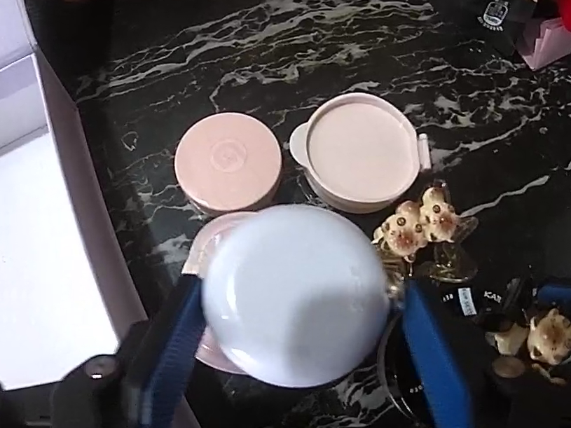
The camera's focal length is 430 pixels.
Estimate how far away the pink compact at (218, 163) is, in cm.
20.1
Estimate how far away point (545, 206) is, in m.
0.226
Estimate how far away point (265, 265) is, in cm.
10.5
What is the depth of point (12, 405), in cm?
6.3
